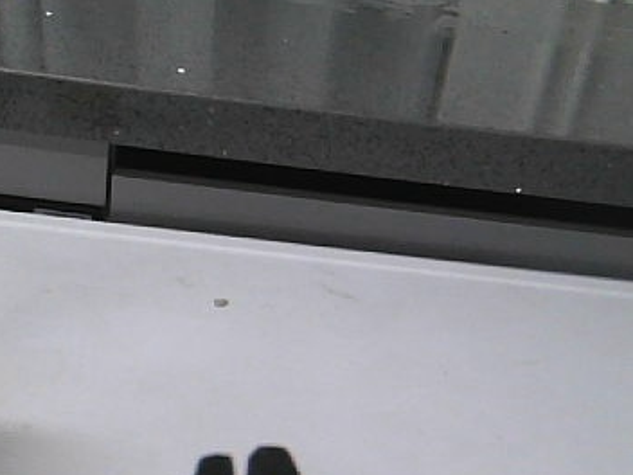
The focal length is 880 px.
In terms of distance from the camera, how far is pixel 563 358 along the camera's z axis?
51.2cm

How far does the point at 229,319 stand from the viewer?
49.6 centimetres

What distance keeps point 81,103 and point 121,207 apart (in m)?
0.080

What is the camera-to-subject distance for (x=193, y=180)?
23.12 inches

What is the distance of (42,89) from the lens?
53.7cm

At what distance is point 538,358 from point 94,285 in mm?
257

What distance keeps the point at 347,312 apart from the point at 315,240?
0.093 metres

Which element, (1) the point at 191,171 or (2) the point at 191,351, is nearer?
(2) the point at 191,351

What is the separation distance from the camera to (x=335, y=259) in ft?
1.915

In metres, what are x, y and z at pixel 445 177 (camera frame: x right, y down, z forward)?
(0.081, -0.038, 0.571)

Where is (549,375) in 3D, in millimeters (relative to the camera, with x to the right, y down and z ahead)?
(126, 75, 494)

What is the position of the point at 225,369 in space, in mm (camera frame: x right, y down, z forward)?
(-47, 68, 451)

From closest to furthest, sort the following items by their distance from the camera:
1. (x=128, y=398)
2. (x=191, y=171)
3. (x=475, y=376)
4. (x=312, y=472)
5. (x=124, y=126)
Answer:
(x=312, y=472)
(x=128, y=398)
(x=475, y=376)
(x=124, y=126)
(x=191, y=171)

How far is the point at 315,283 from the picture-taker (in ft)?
1.807

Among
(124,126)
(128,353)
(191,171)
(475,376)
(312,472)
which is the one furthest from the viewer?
(191,171)

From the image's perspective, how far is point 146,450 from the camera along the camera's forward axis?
1.260ft

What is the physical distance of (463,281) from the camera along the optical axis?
1.916ft

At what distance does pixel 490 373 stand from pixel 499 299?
0.091m

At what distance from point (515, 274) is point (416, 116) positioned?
0.419 feet

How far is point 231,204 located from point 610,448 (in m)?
0.279

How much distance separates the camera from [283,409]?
1.401 feet

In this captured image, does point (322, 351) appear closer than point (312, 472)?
No

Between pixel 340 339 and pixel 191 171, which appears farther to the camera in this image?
pixel 191 171
